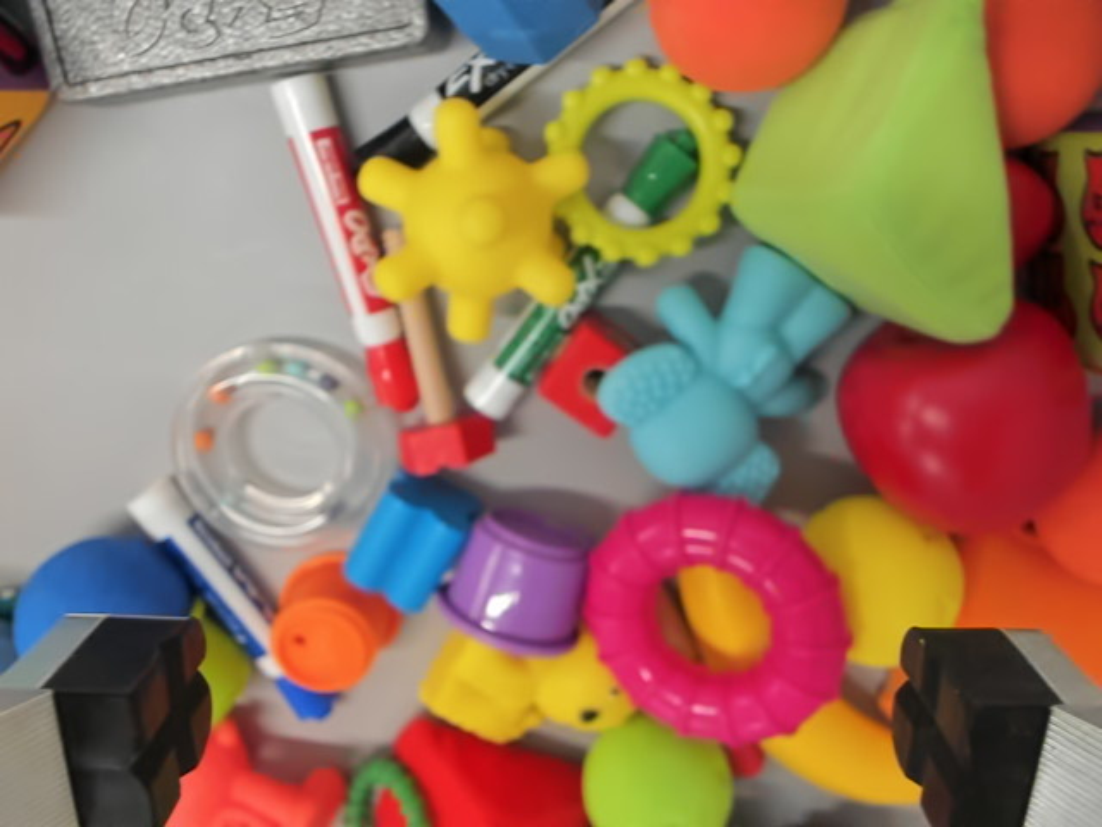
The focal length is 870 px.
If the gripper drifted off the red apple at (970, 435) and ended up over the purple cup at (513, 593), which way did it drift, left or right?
left
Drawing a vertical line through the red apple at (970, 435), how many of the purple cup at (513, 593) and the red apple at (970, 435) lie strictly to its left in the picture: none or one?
one
